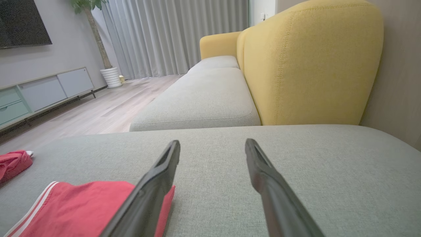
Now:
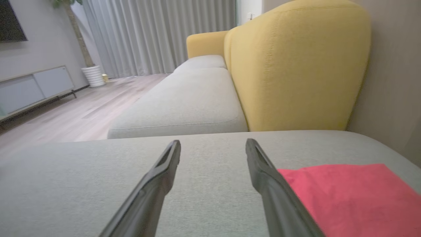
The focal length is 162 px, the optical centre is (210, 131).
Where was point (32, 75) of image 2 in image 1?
[56, 76]
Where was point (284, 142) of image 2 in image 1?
[297, 134]
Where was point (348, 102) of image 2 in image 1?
[361, 98]
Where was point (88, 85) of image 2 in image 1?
[107, 86]
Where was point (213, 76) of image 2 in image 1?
[227, 75]
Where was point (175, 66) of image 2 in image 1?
[188, 67]
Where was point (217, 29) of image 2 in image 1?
[230, 30]
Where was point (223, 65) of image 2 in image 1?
[235, 65]
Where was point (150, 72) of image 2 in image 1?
[164, 73]
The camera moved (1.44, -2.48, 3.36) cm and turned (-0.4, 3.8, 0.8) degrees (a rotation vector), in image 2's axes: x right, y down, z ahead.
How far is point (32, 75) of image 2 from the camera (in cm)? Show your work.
Match in image 1: (56, 76)
Lens distortion: too large to triangulate
Estimated depth ≈ 186.9 cm
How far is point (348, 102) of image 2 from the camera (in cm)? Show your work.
Match in image 1: (361, 98)
Lens distortion: too large to triangulate
Estimated depth ≈ 48.0 cm
